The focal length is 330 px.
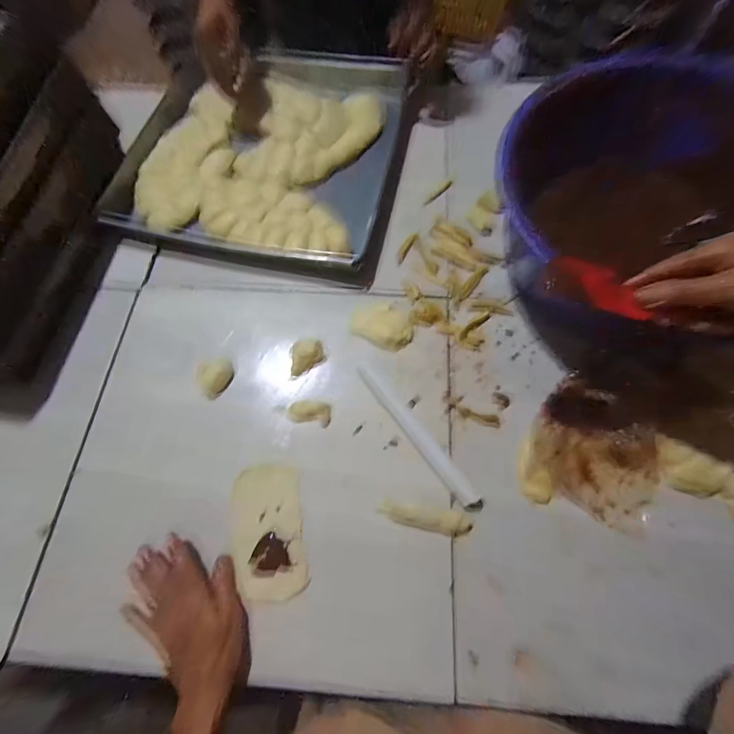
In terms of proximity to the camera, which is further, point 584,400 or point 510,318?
point 510,318

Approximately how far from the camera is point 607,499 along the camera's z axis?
0.419m

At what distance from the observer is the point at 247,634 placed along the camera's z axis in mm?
364

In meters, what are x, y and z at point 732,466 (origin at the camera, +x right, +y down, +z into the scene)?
(0.436, 0.119, 0.397)

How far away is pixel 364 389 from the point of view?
46.3 cm

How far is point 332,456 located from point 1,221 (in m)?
0.517

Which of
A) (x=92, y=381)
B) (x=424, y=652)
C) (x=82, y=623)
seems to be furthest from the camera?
(x=92, y=381)

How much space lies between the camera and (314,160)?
0.604m

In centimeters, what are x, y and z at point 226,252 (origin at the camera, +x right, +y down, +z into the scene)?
(-22.2, -18.0, 52.6)

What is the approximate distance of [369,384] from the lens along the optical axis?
1.524 feet

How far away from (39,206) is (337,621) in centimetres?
67.7

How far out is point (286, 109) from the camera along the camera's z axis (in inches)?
24.88

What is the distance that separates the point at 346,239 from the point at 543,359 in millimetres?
350

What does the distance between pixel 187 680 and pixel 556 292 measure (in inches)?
25.07

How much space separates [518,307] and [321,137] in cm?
47.6

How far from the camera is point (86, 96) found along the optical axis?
1.754 ft

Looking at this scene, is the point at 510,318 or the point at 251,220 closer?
the point at 510,318

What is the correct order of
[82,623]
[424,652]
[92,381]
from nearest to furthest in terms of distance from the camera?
[424,652], [82,623], [92,381]

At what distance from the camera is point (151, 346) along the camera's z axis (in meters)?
0.518

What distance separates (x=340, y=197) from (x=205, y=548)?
552 millimetres

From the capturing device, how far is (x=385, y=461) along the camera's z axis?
44.6cm

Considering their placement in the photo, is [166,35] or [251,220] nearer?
[251,220]

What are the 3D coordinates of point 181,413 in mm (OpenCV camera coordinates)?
(-293, 74, 524)
